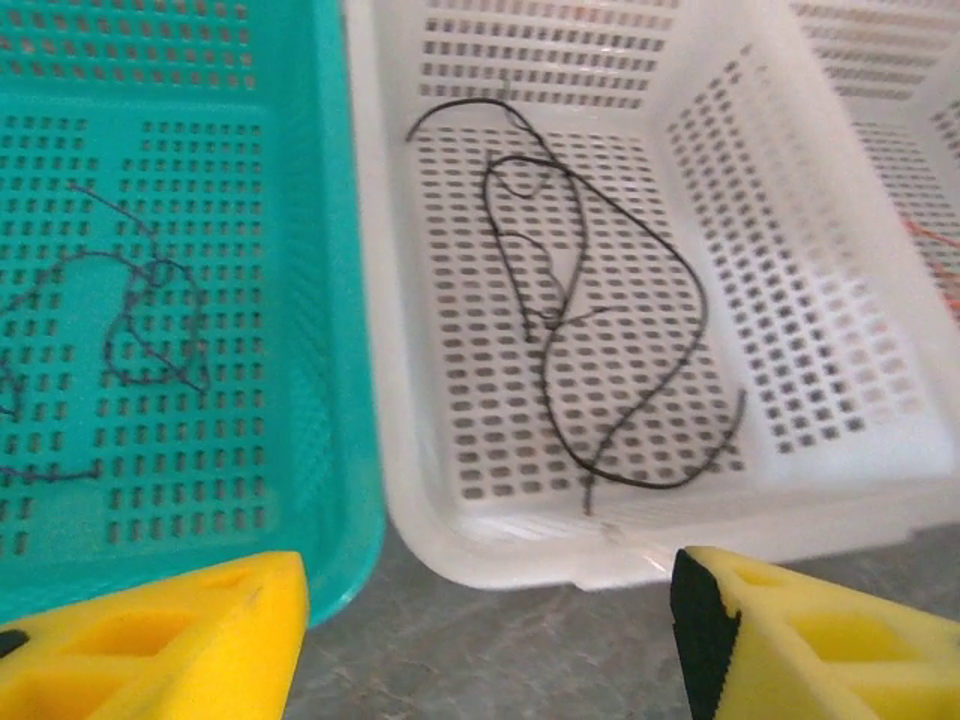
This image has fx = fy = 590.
Estimate depth: the white basket at (698, 108). [centimeters] Answer: 40.4 centimetres.
Compute the displacement from the fingertips to the teal basket at (198, 113) in the end-effector frame. [centimeters] Answer: Left by 17.8 centimetres, up by 5.2 centimetres, forward by 32.6 centimetres.
What lateral and vertical jog brings the TCP onto the line toward the white basket at (698, 108) in centimeters? Answer: Right by 14.8 centimetres, up by 5.3 centimetres.
